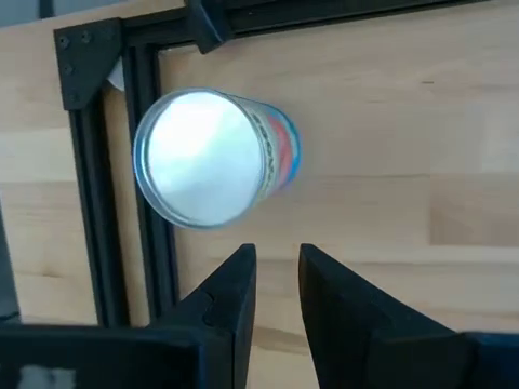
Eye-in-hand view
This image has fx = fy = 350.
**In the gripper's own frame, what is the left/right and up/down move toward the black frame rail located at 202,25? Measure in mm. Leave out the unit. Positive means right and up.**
-37, 83

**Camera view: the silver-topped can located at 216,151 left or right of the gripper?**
left

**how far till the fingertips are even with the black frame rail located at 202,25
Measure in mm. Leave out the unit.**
155

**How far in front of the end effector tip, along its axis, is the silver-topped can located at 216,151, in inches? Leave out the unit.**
2.6

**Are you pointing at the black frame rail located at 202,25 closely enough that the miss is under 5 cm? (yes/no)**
no

